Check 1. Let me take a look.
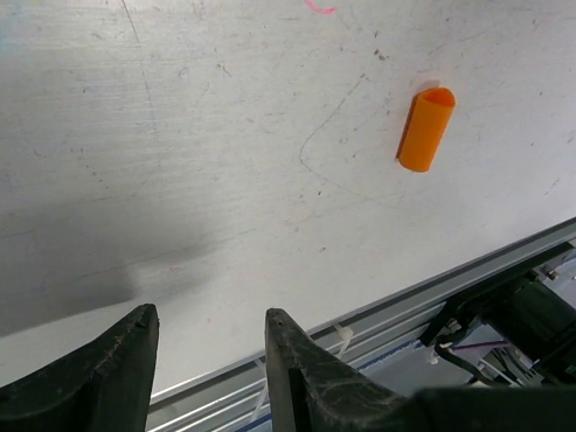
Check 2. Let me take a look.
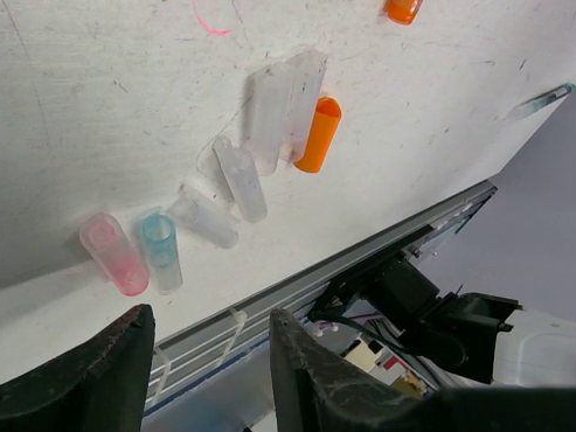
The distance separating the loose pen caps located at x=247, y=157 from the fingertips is fifty-nine millimetres.
